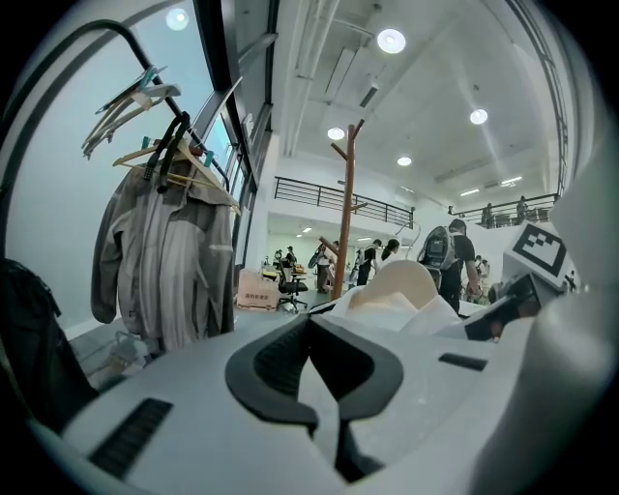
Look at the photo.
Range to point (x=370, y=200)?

Around 5.05 meters.

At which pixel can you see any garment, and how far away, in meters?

(x=406, y=290), 0.17 meters

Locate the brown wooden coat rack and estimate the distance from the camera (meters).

(x=343, y=223), 0.51 meters

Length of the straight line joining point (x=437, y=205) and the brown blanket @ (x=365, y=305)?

Brown blanket not visible.

